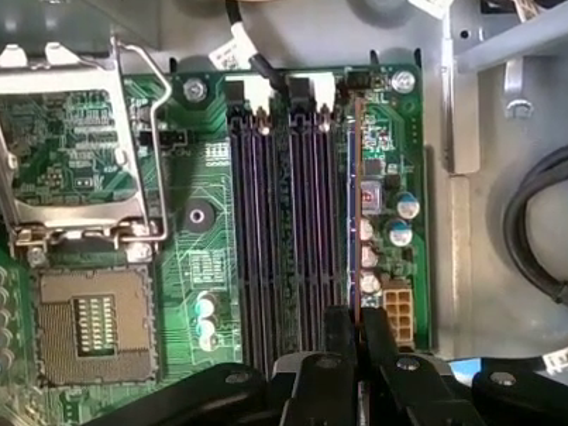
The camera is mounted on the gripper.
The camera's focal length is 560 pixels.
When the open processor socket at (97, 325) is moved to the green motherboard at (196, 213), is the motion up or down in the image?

up

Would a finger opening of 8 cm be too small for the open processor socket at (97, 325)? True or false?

false

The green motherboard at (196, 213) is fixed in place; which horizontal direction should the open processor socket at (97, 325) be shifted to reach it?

right

